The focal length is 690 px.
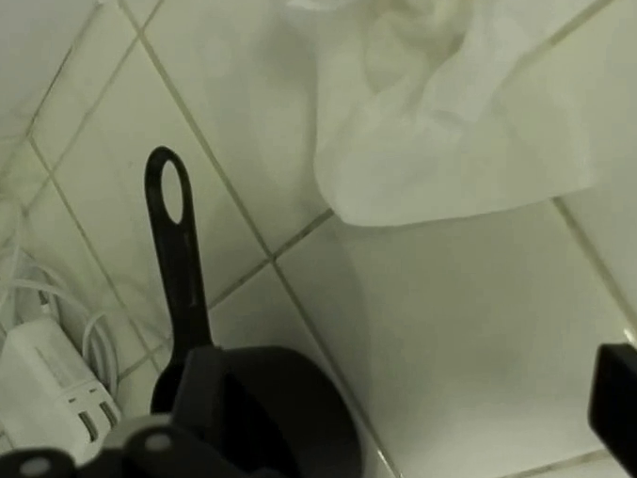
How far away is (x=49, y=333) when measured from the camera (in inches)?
14.31

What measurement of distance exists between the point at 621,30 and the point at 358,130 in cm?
6.8

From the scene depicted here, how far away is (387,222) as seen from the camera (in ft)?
0.660

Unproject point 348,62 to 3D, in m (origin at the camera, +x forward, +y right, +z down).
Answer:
(0.198, 0.008, -0.050)

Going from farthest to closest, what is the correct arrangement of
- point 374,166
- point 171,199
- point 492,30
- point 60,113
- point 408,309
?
point 60,113
point 171,199
point 408,309
point 374,166
point 492,30

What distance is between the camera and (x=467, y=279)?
0.218m

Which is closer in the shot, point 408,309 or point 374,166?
point 374,166

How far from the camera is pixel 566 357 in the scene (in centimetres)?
20.4

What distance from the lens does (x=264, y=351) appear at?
260mm

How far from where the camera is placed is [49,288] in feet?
1.192

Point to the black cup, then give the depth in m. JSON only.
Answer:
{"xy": [300, 416], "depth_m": 0.240}

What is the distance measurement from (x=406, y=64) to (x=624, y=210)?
0.069 meters

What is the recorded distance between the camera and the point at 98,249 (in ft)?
1.114

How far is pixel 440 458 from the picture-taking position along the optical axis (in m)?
0.243

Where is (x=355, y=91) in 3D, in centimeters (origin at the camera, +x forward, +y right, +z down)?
(19.6, 1.0, -4.1)

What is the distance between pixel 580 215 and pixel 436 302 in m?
0.055

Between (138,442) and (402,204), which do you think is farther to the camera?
(402,204)

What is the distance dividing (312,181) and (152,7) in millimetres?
97
